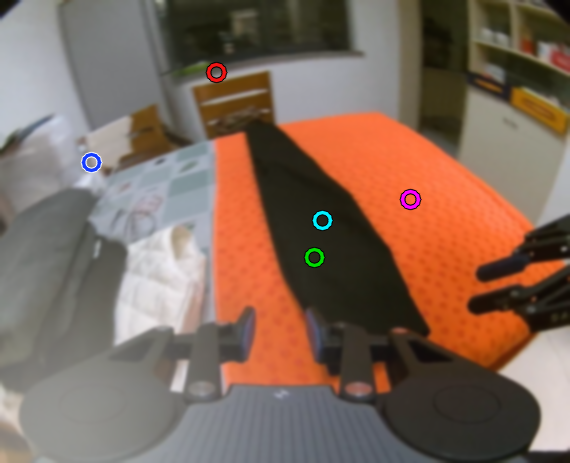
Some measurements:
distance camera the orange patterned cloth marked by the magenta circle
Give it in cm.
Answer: about 44.0 cm
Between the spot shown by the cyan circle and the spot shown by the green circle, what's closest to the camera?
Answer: the spot shown by the green circle
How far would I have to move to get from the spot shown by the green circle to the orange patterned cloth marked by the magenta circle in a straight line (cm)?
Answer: about 23.2 cm
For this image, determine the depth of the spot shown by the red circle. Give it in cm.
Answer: about 160.3 cm
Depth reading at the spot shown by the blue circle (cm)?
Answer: about 98.8 cm
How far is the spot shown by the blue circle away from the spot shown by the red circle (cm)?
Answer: about 115.7 cm
